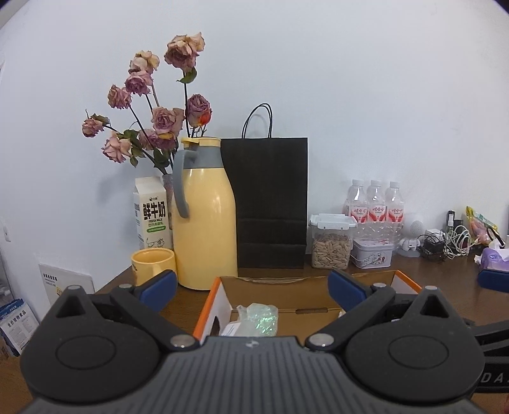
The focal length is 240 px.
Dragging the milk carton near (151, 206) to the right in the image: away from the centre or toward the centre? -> Toward the centre.
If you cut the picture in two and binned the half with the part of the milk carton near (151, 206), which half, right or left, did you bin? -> Left.
